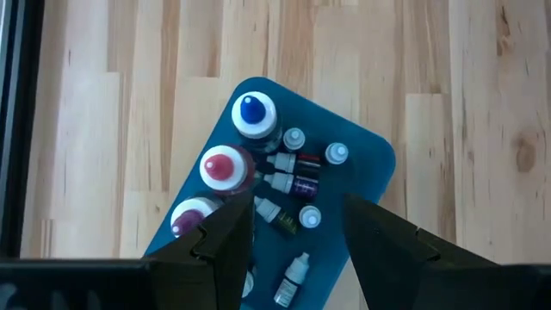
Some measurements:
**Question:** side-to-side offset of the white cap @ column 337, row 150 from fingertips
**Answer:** right: 0.036 m

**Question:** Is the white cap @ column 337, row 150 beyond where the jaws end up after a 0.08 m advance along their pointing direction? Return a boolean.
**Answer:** true

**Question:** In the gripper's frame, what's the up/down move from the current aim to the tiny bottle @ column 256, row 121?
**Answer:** up: 0.019 m

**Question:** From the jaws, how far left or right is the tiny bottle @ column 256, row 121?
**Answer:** left: 0.023 m

